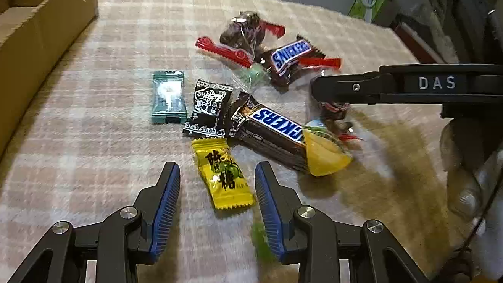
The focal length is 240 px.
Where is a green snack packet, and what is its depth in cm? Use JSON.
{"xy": [168, 83], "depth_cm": 17.7}
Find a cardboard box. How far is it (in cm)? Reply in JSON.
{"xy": [55, 0], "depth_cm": 13.4}
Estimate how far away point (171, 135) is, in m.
0.155
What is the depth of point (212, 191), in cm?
12.5
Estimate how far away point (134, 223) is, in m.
0.072
